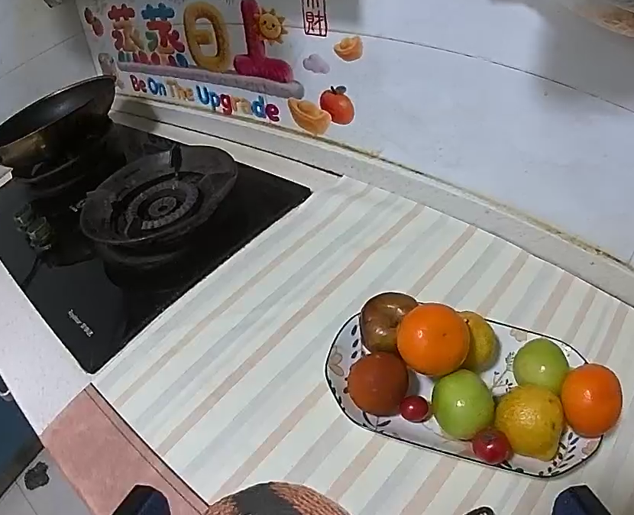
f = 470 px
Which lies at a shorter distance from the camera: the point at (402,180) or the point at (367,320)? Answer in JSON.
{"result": "point at (367,320)"}
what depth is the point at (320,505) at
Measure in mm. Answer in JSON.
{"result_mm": 367}
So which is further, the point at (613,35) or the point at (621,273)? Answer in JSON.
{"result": "point at (621,273)"}
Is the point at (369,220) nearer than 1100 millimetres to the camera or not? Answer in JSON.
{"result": true}
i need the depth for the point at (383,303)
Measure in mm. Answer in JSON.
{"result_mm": 441}
